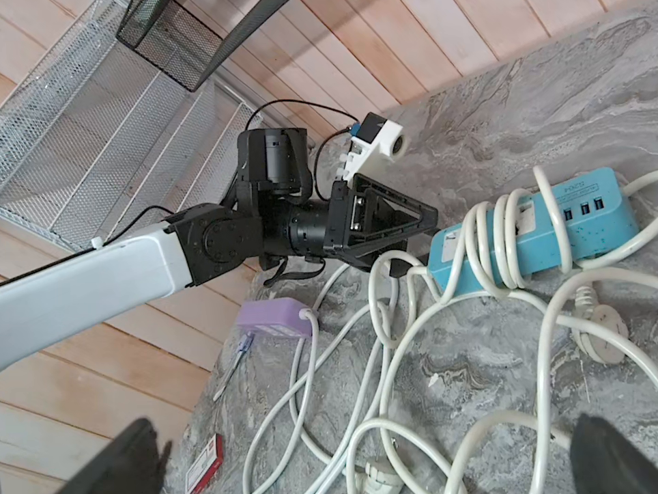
The z-distance from the camera to the blue power strip is 32.9 cm.
Relative to the jaws, the side-to-side position of the blue power strip is 15.9 cm right.
